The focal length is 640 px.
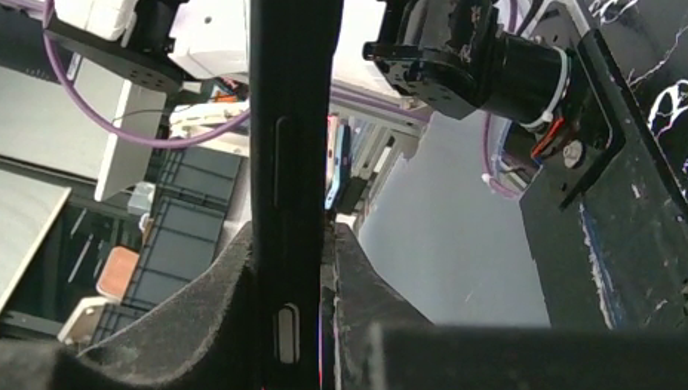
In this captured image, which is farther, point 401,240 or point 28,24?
point 28,24

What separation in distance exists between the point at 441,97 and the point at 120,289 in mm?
2233

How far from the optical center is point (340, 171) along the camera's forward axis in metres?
1.101

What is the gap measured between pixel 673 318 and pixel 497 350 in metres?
0.330

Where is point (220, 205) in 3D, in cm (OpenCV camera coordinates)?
(-55.4, 4.3, 286.9)

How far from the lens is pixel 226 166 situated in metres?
2.967

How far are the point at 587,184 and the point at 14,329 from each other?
2.816 m

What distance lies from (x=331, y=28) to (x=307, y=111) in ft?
0.042

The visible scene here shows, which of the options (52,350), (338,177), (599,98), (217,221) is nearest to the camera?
(52,350)

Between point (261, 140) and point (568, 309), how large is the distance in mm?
357

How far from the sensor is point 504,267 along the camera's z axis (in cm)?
51.2

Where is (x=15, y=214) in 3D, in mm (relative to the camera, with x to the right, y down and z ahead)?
(-1496, 87, 2889)

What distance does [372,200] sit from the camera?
101.3 centimetres

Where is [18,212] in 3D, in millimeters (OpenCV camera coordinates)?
(-1484, 80, 2892)

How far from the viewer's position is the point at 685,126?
1.142 ft

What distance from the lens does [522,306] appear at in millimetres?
468

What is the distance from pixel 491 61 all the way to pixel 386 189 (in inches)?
19.52

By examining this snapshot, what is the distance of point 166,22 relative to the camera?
536 mm

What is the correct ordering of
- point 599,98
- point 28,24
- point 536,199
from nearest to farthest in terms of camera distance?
point 599,98 < point 536,199 < point 28,24

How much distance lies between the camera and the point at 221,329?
82 mm

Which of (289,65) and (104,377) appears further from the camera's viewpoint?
(289,65)

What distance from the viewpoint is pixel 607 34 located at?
453 mm

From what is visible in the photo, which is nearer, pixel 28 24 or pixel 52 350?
pixel 52 350
